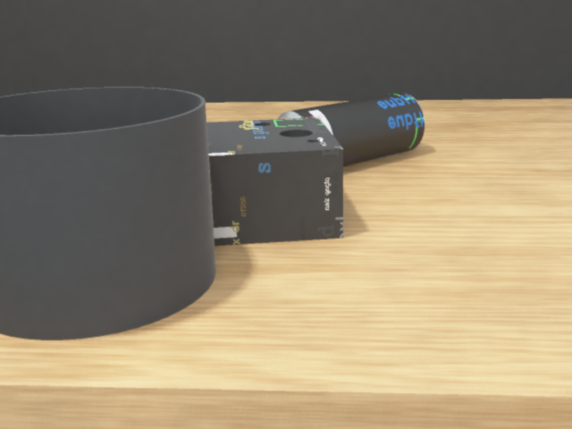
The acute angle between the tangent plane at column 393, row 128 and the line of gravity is 9 degrees.
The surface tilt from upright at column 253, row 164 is 0 degrees.
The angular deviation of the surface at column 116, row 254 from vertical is 0 degrees.
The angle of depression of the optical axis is 20 degrees.
